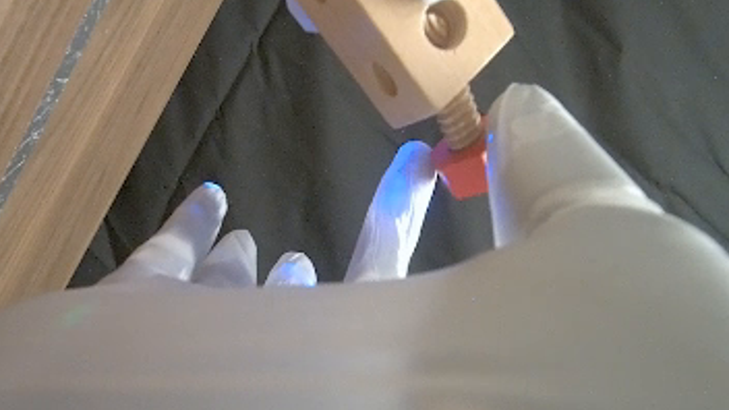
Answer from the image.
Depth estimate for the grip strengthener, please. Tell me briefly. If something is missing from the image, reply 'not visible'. not visible
